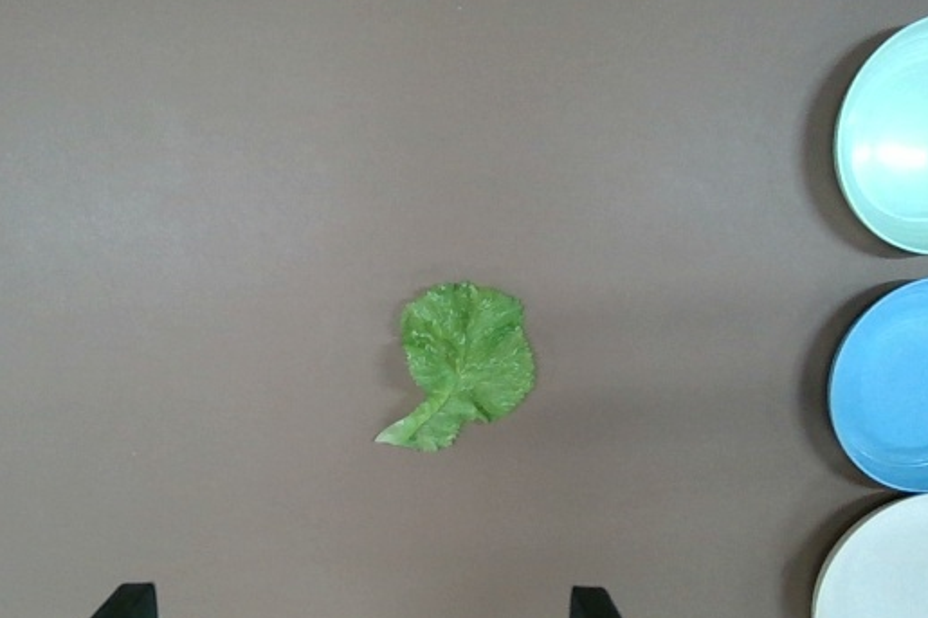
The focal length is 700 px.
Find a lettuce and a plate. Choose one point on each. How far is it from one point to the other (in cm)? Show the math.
Lettuce: pixel (464, 337), depth ≈ 61.1 cm
Plate: pixel (909, 119), depth ≈ 60.2 cm
Offset across the image ≈ 43.1 cm
Depth offset = 61.1 - 60.2 = 0.9 cm
Total distance = sqrt(offset across the image^2 + depth offset^2) = sqrt(43.1^2 + 0.9^2) = 43.1 cm
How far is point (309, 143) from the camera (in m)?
0.588
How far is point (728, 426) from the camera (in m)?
0.645
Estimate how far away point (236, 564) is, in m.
0.642
